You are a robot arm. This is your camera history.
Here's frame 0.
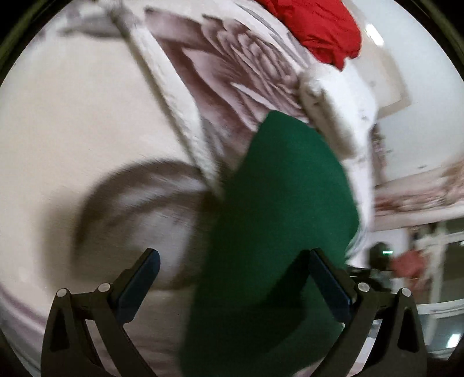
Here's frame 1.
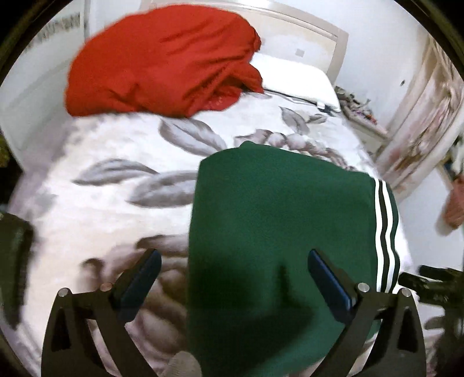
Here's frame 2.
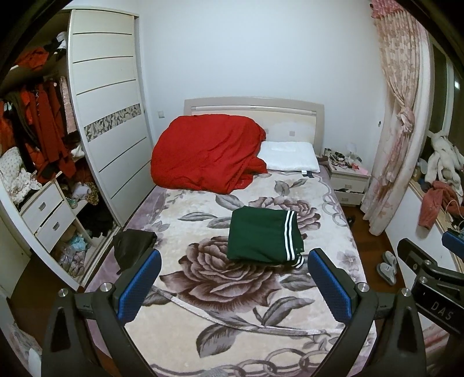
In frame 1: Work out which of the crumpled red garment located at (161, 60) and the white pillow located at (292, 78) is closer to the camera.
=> the crumpled red garment
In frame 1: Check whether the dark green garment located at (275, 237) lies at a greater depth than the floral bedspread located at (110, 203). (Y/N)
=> N
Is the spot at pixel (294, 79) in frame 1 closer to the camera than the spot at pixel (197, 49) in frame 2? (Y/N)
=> Y
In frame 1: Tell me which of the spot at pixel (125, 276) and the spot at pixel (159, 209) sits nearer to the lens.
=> the spot at pixel (125, 276)
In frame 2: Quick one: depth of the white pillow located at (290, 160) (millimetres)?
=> 1376 mm
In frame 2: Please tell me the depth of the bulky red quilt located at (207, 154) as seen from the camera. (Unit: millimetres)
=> 1183 mm
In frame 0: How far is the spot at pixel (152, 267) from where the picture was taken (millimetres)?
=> 96 mm
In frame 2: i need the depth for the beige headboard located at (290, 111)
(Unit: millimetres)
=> 1417 mm
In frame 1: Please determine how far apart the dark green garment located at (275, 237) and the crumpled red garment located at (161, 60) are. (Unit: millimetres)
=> 596 mm
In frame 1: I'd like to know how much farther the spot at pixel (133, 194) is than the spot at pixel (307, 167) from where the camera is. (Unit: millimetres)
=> 98 mm
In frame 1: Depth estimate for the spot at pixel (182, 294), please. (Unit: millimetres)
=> 243 mm
